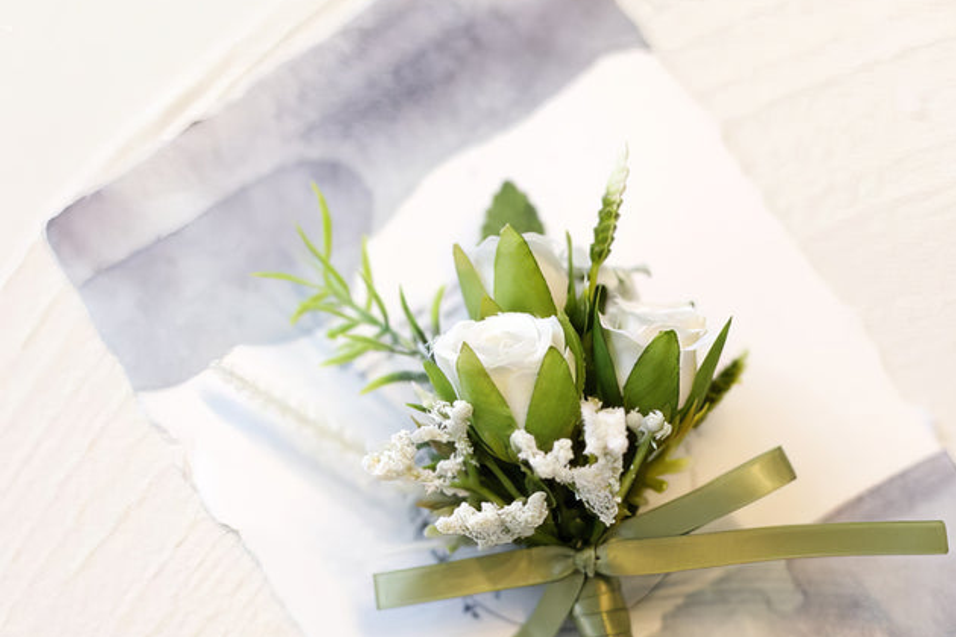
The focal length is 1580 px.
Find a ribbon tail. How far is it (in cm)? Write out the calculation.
Location: (773, 546)
Endpoints: (600, 561), (946, 534)
Span in pixels = √((946 - 600)² + (561 - 534)²) = 347 px
Real span ≈ 6.9 cm
Depth = focal length × real span / span in pixels = 1580 × 6.9 / 347 = 31.4 cm
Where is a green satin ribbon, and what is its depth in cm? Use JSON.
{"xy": [613, 561], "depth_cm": 31.3}
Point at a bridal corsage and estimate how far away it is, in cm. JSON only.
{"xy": [559, 454], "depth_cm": 28.4}
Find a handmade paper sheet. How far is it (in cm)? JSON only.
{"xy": [337, 527], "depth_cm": 33.1}
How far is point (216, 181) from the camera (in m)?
0.352
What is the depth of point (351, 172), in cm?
35.4
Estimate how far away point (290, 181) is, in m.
0.352
